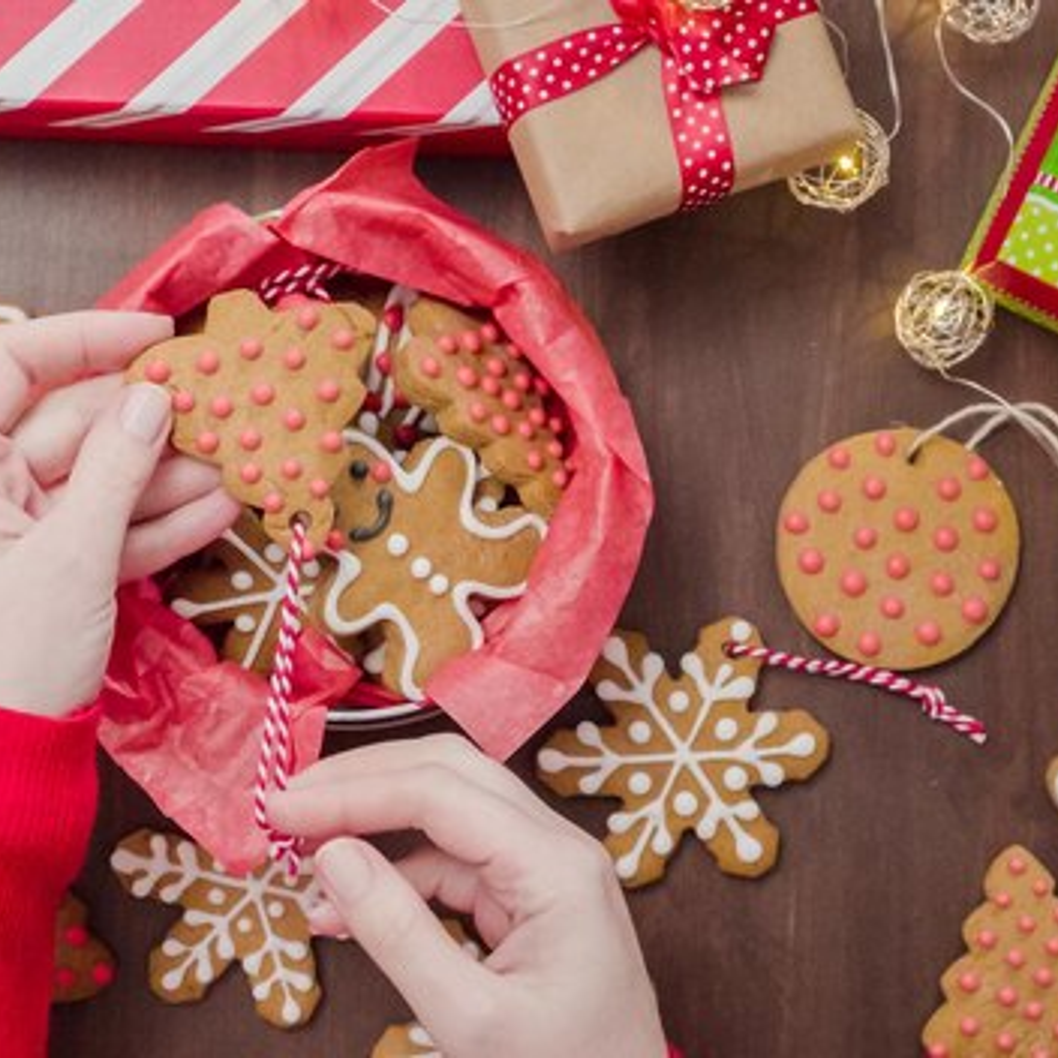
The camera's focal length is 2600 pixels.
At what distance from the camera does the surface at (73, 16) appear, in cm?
The camera is 80.5 cm from the surface at (73, 16).
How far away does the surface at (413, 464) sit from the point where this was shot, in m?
I'd estimate 0.791 m.
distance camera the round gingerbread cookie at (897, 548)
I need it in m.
The round gingerbread cookie at (897, 548) sits about 0.828 m away.
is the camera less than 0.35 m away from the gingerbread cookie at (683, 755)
No
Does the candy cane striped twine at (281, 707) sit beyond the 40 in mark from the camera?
No
